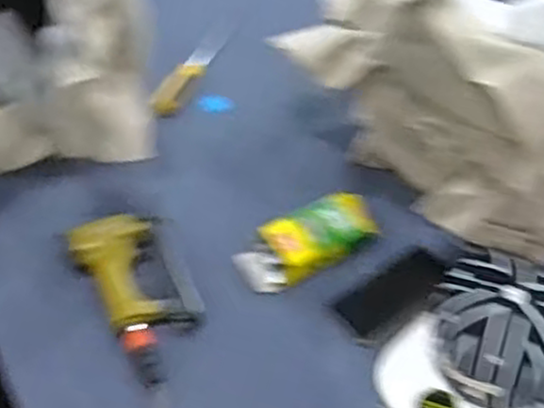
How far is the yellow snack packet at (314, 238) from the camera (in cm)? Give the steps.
Edge pixels: (240, 273), (369, 209)
Actual span parallel to the image plane ≈ 18.8 cm
Span in the image = √((369 − 240)² + (273 − 209)²) = 144 px
Focal length ≈ 760 px
Distance = focal length × actual span ÷ span in the image = 760 × 18.8 ÷ 144 = 99.2 cm
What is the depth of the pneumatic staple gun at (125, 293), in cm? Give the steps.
Edge pixels: (74, 227), (163, 381)
Actual span parallel to the image plane ≈ 22.3 cm
Span in the image = √((163 − 74)² + (381 − 227)²) = 178 px
Distance = focal length × actual span ÷ span in the image = 760 × 22.3 ÷ 178 = 95.2 cm
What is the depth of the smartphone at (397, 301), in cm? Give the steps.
Edge pixels: (344, 327), (446, 259)
Actual span parallel to the image plane ≈ 15.3 cm
Span in the image = √((446 − 344)² + (327 − 259)²) = 123 px
Distance = focal length × actual span ÷ span in the image = 760 × 15.3 ÷ 123 = 94.5 cm
